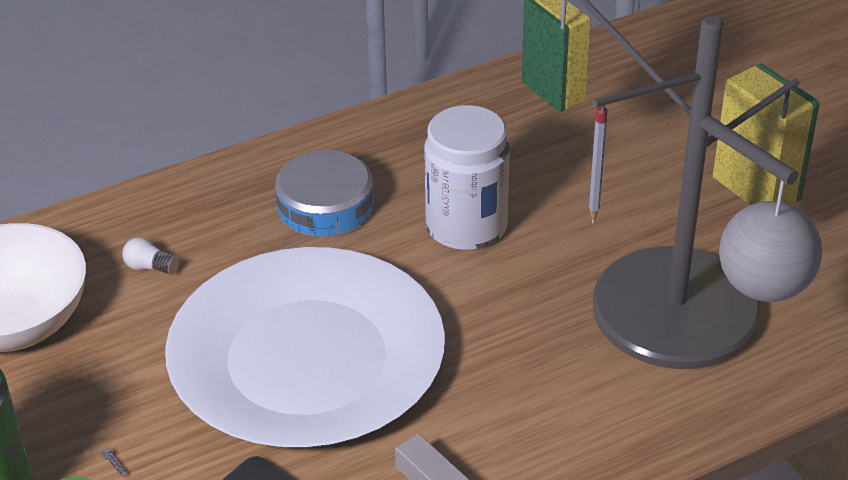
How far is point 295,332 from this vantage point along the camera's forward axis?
4.234 ft

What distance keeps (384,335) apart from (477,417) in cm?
11.2

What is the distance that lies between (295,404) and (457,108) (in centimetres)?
28.9

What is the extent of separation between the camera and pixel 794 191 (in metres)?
1.307

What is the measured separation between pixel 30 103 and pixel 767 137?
1893 mm

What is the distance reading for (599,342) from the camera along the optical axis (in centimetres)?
128.3

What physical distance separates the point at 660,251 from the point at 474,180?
0.172 meters

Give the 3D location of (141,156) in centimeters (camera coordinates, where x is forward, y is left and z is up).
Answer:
(275.6, 48.8, 14.4)

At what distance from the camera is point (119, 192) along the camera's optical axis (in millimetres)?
1430

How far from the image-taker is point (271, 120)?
2.827 m

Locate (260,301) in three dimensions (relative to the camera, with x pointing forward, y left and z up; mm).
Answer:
(1313, 135, -51)

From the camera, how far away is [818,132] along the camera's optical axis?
58.33 inches

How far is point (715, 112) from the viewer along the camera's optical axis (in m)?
1.506

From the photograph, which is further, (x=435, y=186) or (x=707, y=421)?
(x=435, y=186)

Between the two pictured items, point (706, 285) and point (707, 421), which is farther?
point (706, 285)

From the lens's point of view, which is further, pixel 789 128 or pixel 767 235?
pixel 789 128

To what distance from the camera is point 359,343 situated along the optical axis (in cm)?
128.0
